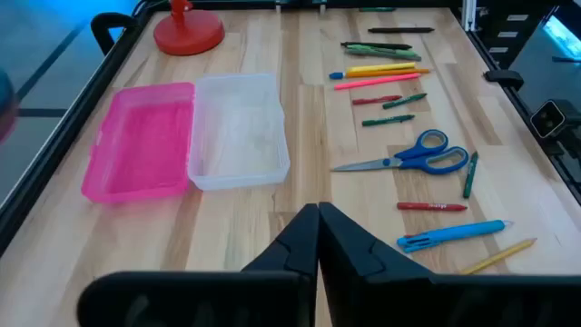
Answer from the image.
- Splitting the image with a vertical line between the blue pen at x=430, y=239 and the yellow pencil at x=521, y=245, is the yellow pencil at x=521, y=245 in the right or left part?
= right
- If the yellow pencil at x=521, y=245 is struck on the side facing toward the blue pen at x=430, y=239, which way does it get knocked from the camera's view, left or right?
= right
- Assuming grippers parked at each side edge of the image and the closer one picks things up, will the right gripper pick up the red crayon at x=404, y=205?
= yes
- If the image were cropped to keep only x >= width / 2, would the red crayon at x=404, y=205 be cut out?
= no
